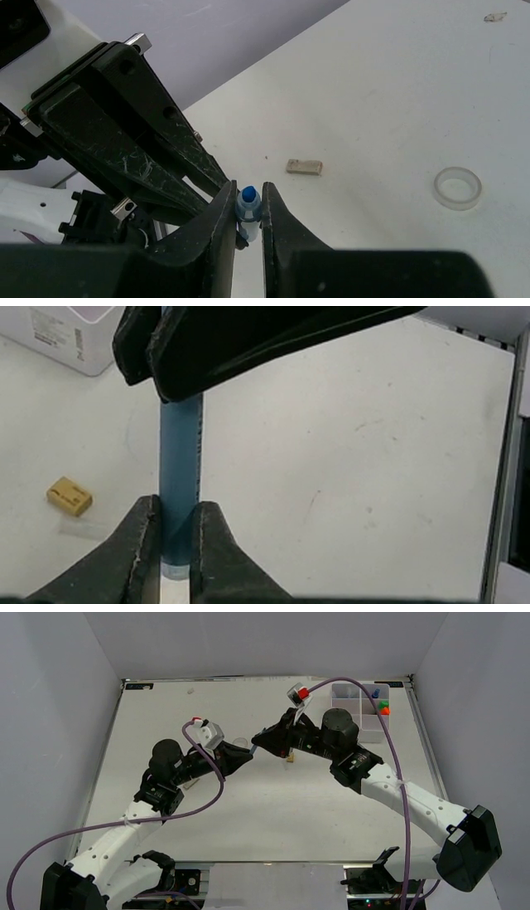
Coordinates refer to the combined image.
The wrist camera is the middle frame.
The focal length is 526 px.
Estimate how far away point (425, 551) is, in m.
0.458
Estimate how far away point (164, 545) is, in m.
0.140
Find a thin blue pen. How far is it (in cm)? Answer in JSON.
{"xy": [181, 443], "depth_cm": 13.6}
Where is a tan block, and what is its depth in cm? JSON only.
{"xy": [68, 496], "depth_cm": 44.0}
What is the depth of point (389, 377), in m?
0.600
